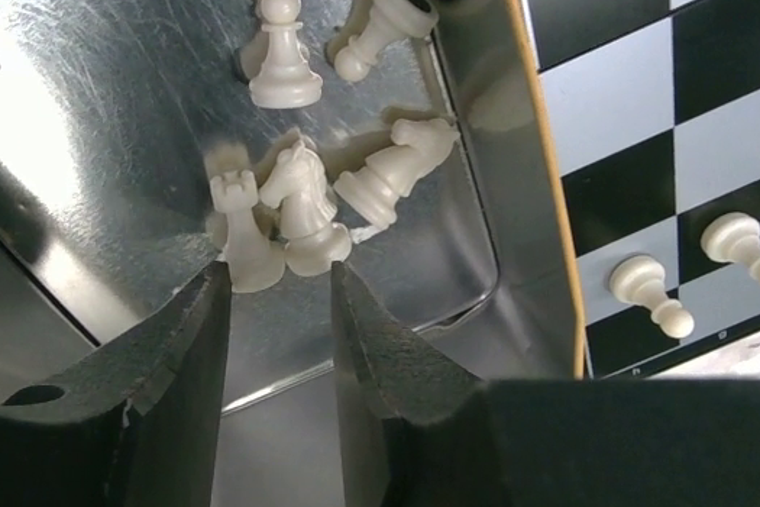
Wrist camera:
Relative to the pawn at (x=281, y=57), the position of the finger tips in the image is lower.
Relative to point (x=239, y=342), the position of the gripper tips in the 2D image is higher.
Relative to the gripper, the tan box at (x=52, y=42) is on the left.
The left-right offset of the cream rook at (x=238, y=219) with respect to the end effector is 1cm to the left.
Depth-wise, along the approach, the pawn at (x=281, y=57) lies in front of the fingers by 3cm.
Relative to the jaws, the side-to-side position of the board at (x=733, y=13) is 10cm to the right.
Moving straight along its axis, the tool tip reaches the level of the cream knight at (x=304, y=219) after 1cm.
